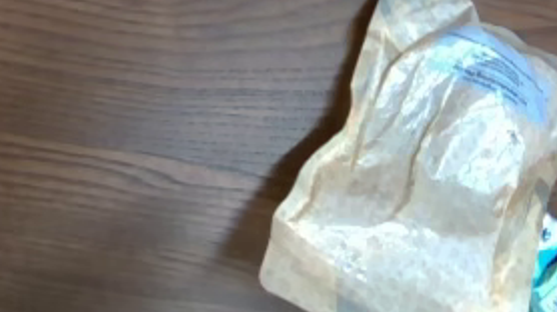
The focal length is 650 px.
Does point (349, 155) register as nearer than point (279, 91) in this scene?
Yes

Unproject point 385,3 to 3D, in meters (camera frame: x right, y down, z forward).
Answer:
(0.060, -0.088, 0.383)

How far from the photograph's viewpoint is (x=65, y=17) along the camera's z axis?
0.357 meters

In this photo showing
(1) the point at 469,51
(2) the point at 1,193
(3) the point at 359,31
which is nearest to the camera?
(2) the point at 1,193

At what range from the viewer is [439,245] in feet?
1.149

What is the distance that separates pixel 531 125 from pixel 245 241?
174mm

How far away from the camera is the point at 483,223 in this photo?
0.363 metres

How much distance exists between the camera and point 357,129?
0.365 metres

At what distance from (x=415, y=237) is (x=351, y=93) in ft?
0.288

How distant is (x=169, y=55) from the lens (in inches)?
14.59

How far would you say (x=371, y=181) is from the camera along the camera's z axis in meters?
0.356

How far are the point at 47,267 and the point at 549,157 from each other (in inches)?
11.50

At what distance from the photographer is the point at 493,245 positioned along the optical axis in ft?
1.189

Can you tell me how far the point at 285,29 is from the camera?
1.272ft

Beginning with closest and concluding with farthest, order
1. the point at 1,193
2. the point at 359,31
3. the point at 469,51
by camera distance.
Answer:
the point at 1,193
the point at 469,51
the point at 359,31

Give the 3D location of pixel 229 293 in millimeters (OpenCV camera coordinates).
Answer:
(-29, 79, 375)

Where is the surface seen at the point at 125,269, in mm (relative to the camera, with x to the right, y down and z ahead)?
(-87, 64, 361)

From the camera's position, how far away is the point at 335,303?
1.068 ft

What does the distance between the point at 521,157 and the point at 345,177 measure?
10.2 centimetres

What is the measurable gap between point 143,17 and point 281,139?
107 millimetres

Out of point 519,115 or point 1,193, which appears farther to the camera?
point 519,115

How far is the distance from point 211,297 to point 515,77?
211 millimetres
